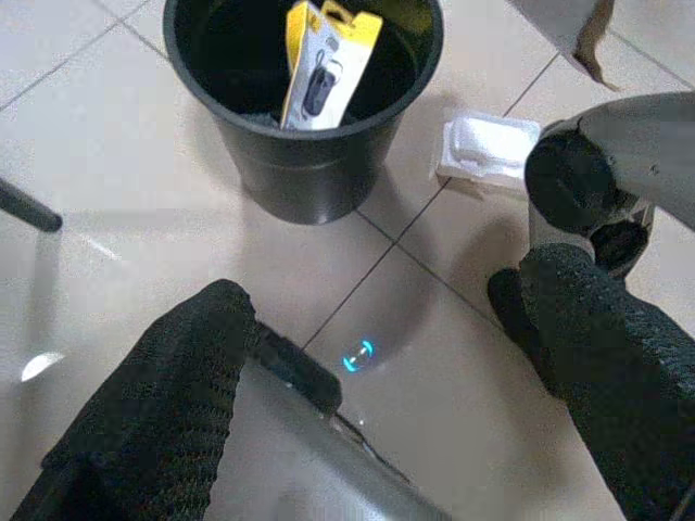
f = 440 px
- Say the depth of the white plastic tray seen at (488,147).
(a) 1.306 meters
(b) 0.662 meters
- b
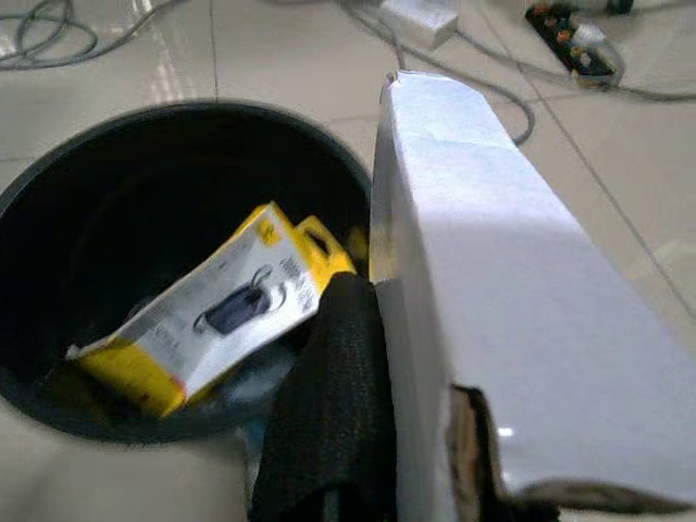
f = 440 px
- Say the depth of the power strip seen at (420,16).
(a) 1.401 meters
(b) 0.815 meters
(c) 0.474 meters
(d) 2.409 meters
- b
